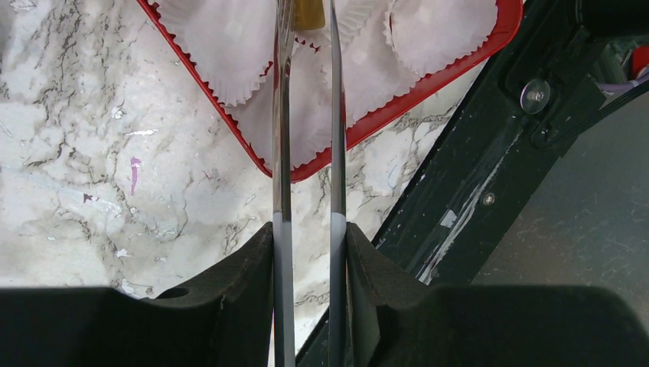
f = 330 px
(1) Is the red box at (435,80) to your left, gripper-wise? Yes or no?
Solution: No
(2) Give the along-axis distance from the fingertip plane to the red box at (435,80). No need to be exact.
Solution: About 11 centimetres
